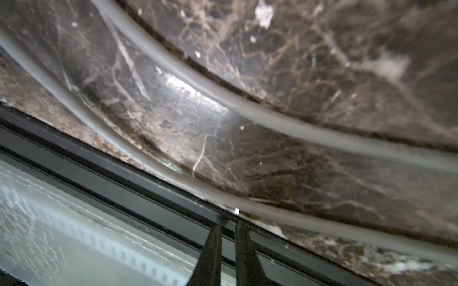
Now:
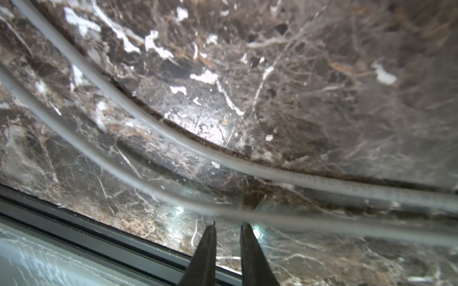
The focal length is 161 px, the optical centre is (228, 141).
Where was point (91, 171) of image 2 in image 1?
[41, 34]
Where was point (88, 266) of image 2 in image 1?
[53, 194]
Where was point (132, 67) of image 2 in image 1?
out of view
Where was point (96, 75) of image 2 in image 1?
out of view
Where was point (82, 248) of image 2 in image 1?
[44, 171]
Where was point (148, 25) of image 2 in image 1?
out of view
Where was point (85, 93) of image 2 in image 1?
out of view
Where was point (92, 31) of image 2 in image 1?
out of view
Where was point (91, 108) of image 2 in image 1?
out of view
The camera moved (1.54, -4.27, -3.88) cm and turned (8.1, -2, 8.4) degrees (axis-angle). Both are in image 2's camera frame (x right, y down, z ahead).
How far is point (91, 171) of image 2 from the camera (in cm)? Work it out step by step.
Match in image 1: (41, 34)
Lens distortion: small, but non-square pixels can throw off triangulation
Estimated depth ≈ 11.9 cm
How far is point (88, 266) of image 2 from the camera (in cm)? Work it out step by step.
Match in image 1: (53, 194)
Lens distortion: small, but non-square pixels can throw off triangulation
Estimated depth ≈ 16.5 cm
